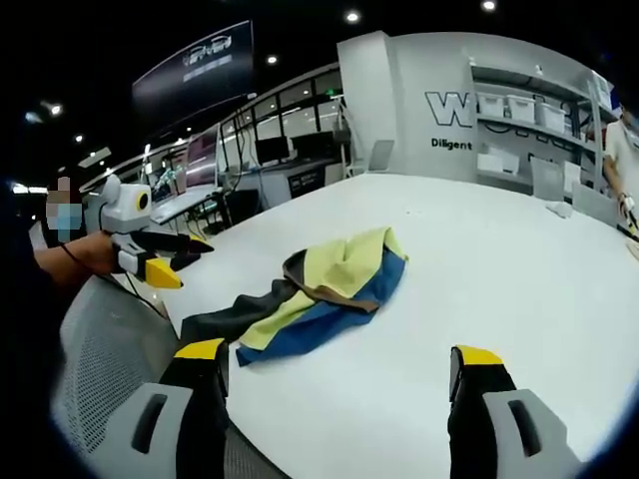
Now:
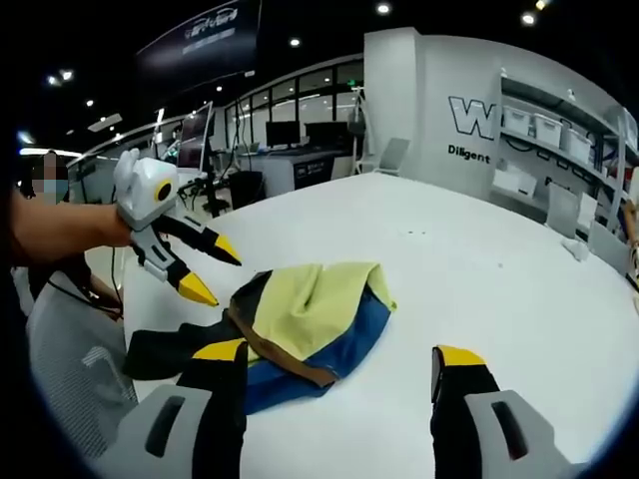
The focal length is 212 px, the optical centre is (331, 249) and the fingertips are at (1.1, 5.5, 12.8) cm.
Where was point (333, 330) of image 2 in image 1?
[368, 271]
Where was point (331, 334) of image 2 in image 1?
[368, 274]
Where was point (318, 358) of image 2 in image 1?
[360, 295]
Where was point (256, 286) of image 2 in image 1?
[298, 259]
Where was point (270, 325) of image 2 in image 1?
[319, 277]
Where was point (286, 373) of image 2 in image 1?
[339, 307]
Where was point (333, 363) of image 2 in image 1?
[372, 296]
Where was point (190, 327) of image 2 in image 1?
[246, 298]
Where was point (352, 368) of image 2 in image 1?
[387, 299]
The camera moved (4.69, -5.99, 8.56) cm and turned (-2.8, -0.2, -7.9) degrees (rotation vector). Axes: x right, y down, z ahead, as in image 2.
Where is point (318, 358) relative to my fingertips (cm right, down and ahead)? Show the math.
In image 1: (360, 295)
Lens distortion: too large to triangulate
Depth by eye: about 19.7 cm
Right of the camera: about -1.4 cm
Down from the camera: about 11.3 cm
From the fingertips = (right, down, depth) - fingertips = (-1.4, 11.3, 19.7) - (1.1, 5.5, 12.8) = (-2.5, 5.8, 6.9) cm
Is that point where the fingertips would close? no
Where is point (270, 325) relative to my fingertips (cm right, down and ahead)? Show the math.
In image 1: (319, 277)
Lens distortion: too large to triangulate
Depth by eye: about 21.7 cm
Right of the camera: about -6.8 cm
Down from the camera: about 8.5 cm
From the fingertips = (right, down, depth) - fingertips = (-6.8, 8.5, 21.7) - (1.1, 5.5, 12.8) = (-7.9, 3.0, 8.9) cm
Is that point where the fingertips would close? no
